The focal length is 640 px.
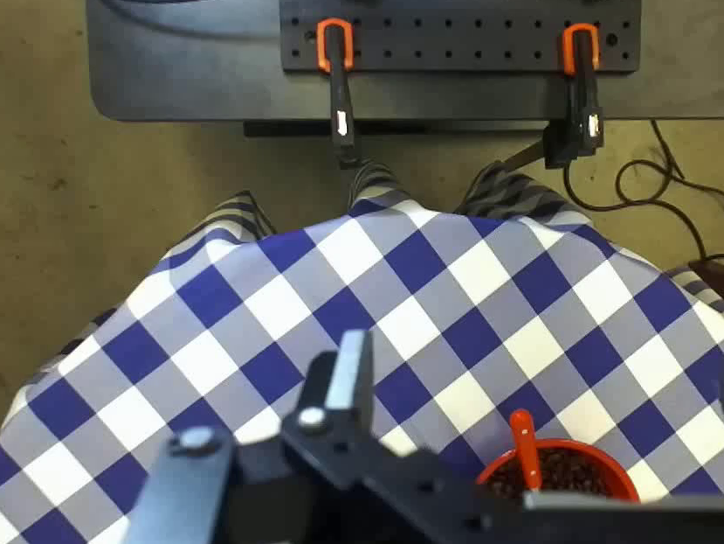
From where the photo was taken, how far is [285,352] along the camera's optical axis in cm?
58.4

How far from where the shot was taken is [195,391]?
58.9 cm

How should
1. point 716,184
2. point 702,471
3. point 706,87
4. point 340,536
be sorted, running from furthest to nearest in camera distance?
point 716,184 → point 702,471 → point 706,87 → point 340,536

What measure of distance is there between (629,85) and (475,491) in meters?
0.54

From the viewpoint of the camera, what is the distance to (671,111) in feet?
1.80

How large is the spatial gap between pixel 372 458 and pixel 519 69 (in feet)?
1.65

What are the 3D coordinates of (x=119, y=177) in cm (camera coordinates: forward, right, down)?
(133.6, -48.0, -18.9)

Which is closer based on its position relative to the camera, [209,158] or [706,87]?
[706,87]

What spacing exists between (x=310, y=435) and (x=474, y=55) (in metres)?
0.49

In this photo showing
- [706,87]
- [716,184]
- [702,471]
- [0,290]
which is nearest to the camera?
[706,87]

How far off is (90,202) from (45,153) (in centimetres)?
12.4

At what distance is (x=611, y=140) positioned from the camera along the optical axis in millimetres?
1282

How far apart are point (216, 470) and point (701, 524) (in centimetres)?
7.3

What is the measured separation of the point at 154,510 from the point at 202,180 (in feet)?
4.23

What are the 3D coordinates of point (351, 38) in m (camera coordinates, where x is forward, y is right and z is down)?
(0.541, -0.008, -0.194)

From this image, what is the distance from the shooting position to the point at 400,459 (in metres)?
0.10

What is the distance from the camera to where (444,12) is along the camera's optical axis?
53.9 cm

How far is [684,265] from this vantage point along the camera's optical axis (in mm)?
1303

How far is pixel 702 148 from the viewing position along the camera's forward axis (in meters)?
1.28

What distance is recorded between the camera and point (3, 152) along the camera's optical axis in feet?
4.39

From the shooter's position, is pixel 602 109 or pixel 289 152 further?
pixel 289 152

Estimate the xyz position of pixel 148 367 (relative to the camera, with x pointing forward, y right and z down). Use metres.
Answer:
(0.588, -0.188, 0.085)

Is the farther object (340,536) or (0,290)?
(0,290)
